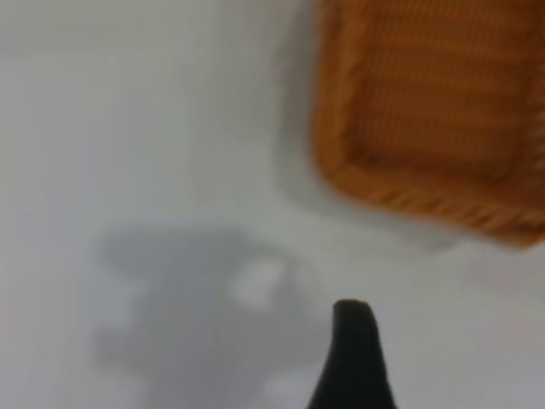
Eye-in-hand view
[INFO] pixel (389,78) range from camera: 420 millimeters.
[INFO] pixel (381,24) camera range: 420 millimeters.
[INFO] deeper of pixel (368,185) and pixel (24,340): Pixel (24,340).
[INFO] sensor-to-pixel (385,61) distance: 420 millimeters.
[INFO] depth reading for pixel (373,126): 417 millimeters.
